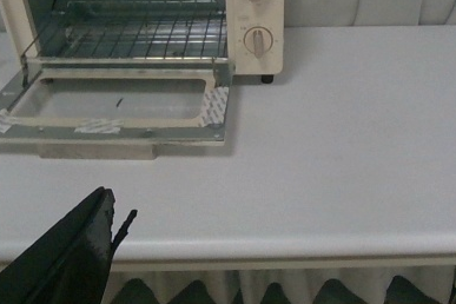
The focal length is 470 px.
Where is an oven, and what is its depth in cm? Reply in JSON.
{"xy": [137, 12], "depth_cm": 73.8}
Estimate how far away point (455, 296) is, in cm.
95.4
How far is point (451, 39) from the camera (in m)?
0.81
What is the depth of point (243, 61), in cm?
60.9
